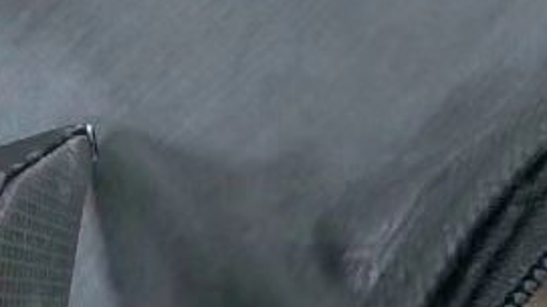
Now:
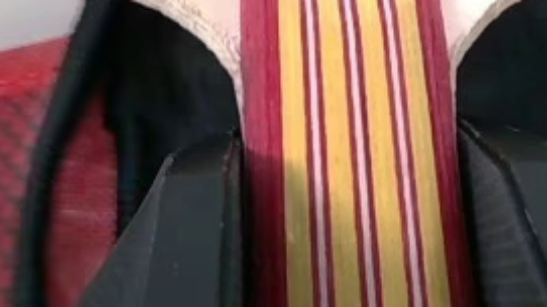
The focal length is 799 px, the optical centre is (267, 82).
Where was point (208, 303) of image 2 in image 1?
on the gripper
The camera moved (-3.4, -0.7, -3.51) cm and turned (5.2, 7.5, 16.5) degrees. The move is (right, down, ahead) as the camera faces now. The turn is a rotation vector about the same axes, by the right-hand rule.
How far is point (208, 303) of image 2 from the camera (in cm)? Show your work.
Match in image 1: it moves with the camera, so can't triangulate
Depth ≈ 6.3 cm
